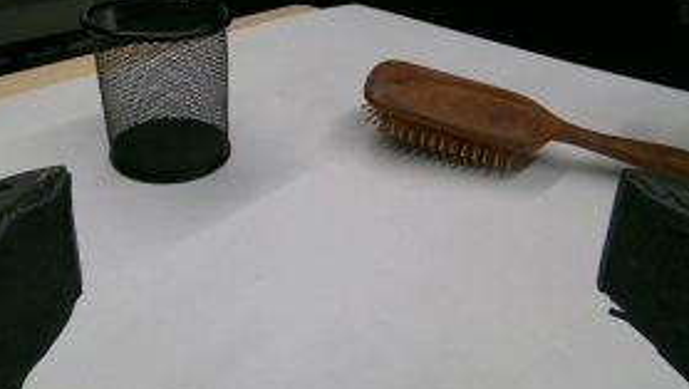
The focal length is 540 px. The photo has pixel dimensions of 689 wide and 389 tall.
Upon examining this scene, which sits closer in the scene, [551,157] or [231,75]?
[551,157]

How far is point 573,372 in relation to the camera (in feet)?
0.809

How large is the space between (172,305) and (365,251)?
0.108 m

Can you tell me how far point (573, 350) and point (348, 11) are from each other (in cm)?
55.7

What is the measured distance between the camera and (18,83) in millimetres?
476

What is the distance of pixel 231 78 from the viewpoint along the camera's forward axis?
0.491 meters

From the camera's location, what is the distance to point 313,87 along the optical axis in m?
0.485

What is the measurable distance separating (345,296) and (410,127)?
0.492 feet

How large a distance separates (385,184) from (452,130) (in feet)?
0.192

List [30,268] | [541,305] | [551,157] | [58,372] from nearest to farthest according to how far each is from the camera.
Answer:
[30,268] < [58,372] < [541,305] < [551,157]

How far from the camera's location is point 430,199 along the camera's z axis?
1.157ft

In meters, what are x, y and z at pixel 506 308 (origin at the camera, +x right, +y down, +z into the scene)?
(0.081, 0.057, 0.276)

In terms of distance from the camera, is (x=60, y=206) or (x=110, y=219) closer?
(x=60, y=206)

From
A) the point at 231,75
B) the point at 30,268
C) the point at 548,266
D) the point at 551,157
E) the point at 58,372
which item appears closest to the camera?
the point at 30,268

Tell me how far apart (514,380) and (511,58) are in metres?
0.436

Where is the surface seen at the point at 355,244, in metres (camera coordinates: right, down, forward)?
(0.006, 0.028, 0.307)

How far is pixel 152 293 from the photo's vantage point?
25.9cm

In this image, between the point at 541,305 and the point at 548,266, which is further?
the point at 548,266

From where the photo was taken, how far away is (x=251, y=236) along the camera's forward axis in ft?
0.995

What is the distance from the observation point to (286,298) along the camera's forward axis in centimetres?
26.6

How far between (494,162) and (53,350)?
0.292 metres

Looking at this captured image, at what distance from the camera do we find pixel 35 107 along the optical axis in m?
0.410

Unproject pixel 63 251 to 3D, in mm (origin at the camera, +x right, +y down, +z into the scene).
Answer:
(-45, 9, 82)
